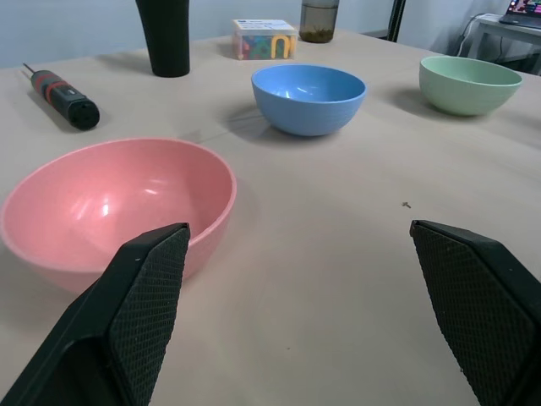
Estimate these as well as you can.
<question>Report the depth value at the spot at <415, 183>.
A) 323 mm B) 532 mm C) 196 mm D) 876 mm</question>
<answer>A</answer>
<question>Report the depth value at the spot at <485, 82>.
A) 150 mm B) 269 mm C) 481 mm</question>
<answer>C</answer>
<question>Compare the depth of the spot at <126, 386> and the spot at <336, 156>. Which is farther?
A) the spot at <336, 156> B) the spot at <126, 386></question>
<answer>A</answer>
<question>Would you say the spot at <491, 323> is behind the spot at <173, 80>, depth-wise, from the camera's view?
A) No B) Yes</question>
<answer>A</answer>
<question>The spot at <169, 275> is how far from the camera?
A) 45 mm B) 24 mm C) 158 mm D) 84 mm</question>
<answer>D</answer>
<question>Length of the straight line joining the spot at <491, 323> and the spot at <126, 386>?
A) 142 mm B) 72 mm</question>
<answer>B</answer>
